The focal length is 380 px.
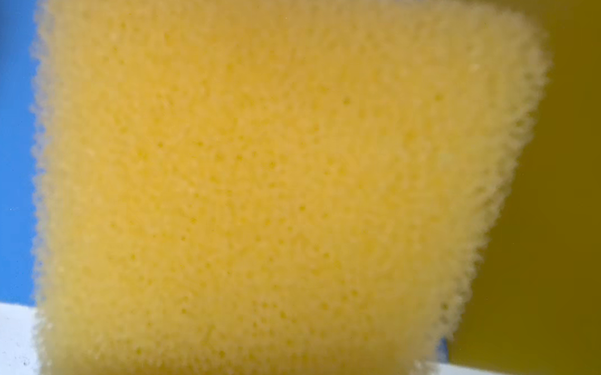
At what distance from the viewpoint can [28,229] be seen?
11.8 cm

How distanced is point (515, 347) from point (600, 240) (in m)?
0.038

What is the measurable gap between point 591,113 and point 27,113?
0.589ft

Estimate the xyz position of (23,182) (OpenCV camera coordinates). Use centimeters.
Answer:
(-10.3, -0.2, 12.1)

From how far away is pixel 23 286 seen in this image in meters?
0.113

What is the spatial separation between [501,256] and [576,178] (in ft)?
0.103

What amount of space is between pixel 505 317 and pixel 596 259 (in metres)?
0.032

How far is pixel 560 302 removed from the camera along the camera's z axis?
0.118 metres

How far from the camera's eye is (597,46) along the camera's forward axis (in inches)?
4.59

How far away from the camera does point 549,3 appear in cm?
13.2

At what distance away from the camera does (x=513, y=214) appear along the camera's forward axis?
136 millimetres

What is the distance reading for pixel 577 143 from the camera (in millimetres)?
119

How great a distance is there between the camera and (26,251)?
0.381 ft

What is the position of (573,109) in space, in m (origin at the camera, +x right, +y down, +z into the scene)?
(0.071, -0.020, 0.121)
